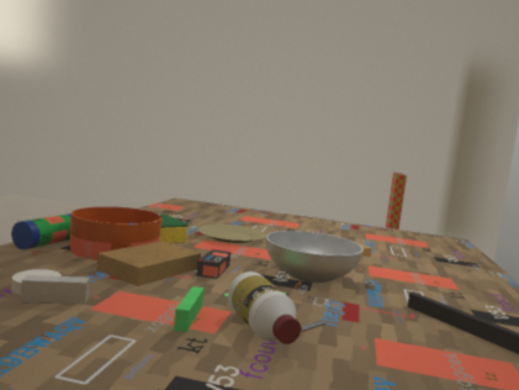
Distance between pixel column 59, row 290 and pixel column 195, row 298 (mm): 172
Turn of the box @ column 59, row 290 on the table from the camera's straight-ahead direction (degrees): 79
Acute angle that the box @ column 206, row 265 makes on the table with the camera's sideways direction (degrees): 79
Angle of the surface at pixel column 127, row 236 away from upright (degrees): 1
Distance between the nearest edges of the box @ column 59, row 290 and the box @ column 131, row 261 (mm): 79
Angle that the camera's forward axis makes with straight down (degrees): 83
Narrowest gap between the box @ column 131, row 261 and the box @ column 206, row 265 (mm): 7
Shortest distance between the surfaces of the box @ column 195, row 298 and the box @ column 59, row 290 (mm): 127
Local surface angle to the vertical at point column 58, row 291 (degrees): 0
